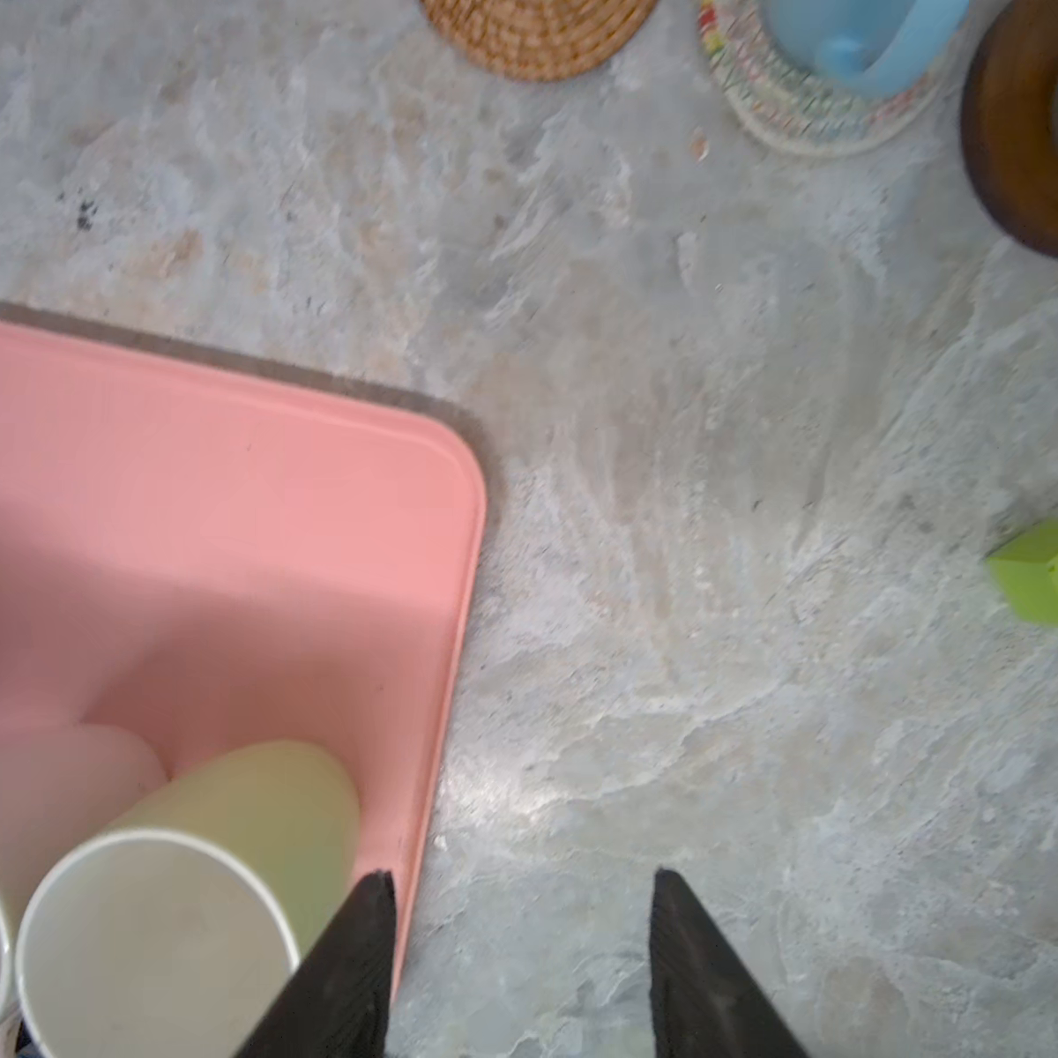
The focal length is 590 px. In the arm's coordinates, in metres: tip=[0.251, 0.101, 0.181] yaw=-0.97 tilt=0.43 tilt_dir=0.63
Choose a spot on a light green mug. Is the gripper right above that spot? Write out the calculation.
Light green mug: at (123, 960)
Going straight down, the gripper lands at: (521, 669)
Error right in the image ~ -0.131 m
Error up in the image ~ -0.076 m
Image right, in the arm's axes = (cos(yaw), sin(yaw)) = (cos(-0.97), sin(-0.97)) = (0.565, -0.825)
Image up, in the arm's axes = (-sin(yaw), cos(yaw)) = (0.825, 0.565)
Move = error right * image right + error up * image up = -0.131 * (0.565, -0.825) + (-0.076) * (0.825, 0.565) = (-0.137, 0.065) m
New position = tip + move = (0.251, 0.101) + (-0.137, 0.065) = (0.114, 0.166) m
Length of the move = sqrt((-0.137)**2 + 0.065**2) = 0.152 m
Lined up (within 0.02 m)? 0.152 >= 0.02, so no
